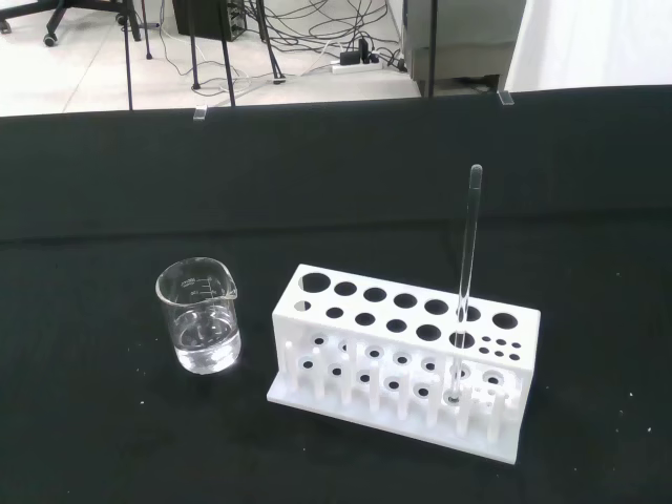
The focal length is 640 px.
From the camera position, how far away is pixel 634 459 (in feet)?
1.806

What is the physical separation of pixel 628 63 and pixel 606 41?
0.077m

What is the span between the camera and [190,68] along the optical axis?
2.883 m

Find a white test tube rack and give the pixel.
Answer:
[404, 358]

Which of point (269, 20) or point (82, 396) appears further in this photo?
point (269, 20)

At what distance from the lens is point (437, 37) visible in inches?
98.04

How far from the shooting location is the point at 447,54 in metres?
2.523

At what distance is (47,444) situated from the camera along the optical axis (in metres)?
0.577

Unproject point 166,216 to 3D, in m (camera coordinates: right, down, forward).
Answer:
(-0.223, -0.047, 0.831)

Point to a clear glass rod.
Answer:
(467, 253)

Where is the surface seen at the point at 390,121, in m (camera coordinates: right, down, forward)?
(0.080, -0.207, 1.005)

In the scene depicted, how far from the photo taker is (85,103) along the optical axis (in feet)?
8.794

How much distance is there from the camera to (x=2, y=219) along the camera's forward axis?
83.3 centimetres

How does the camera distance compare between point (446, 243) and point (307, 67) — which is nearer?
point (446, 243)

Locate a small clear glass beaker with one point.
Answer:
[201,318]

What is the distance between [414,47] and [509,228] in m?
1.949

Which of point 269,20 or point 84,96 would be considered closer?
point 84,96

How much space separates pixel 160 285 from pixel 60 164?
44.6 cm

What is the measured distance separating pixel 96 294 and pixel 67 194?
0.712ft

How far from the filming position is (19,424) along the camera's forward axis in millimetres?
594
